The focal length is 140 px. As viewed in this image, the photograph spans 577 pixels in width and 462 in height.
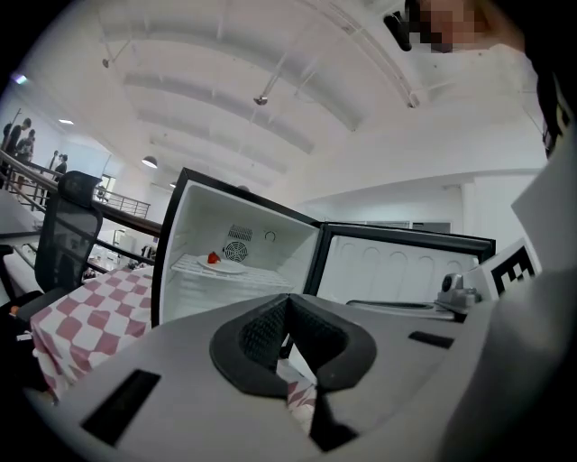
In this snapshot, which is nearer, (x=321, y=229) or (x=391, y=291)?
(x=391, y=291)

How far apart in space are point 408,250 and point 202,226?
0.599 meters

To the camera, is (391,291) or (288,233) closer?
(391,291)

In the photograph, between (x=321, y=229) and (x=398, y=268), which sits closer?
(x=398, y=268)

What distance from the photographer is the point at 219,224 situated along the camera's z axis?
0.465m

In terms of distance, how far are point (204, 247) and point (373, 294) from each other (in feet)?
1.741

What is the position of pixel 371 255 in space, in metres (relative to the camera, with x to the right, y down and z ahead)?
(0.196, 0.062, 0.288)

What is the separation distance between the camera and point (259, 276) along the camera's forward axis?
0.426m

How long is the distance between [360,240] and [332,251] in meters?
0.079

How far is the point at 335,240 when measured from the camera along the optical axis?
14.09 inches

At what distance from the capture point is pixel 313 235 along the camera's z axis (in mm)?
429

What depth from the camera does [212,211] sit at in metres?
0.450

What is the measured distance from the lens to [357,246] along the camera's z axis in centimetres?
31.8

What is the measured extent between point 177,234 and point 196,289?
283 millimetres

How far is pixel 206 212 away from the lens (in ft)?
1.442

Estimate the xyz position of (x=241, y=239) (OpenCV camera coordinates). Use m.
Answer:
(-0.182, 0.039, 0.507)

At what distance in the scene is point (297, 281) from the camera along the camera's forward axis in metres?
0.429
